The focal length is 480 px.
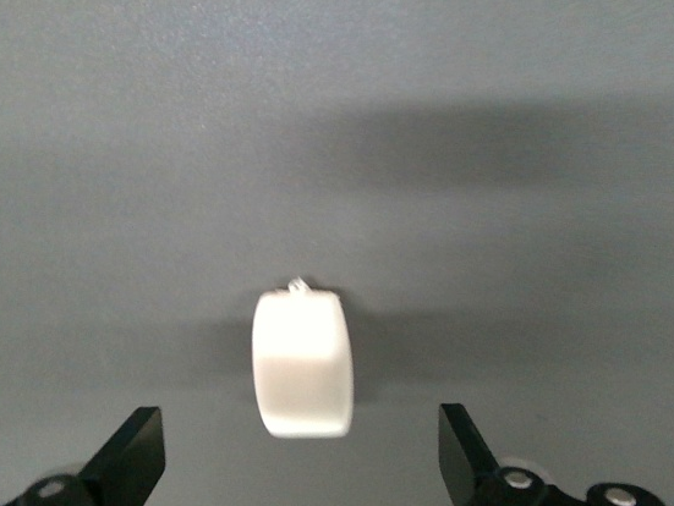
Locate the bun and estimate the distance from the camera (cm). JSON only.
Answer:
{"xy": [302, 362], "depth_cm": 19.0}

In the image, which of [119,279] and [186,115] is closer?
[186,115]

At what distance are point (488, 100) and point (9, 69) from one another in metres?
0.182

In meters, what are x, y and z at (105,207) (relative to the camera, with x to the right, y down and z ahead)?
(-0.097, -0.019, 0.198)

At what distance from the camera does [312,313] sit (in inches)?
7.62

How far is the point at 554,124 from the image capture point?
17.5 cm

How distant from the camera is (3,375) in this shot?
23.4cm

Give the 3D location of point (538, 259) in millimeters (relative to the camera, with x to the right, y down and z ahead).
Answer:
(83, 3, 195)

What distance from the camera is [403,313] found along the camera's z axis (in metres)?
0.209

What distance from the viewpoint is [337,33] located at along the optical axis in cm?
16.8

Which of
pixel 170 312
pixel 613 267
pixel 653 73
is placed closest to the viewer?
pixel 653 73

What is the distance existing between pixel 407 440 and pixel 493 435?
0.136 feet

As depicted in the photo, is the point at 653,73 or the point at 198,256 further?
the point at 198,256

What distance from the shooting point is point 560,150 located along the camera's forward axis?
17.9cm

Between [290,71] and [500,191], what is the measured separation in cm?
9.2

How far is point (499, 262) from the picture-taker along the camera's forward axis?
196mm

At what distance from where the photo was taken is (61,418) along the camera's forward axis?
242 millimetres

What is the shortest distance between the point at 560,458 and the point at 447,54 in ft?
0.648
